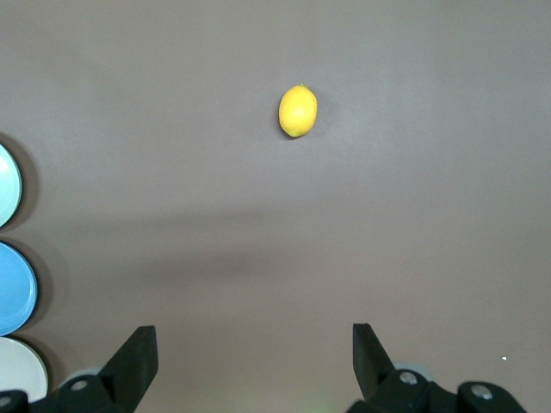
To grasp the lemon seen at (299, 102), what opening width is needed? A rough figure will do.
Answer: Approximately 6 cm
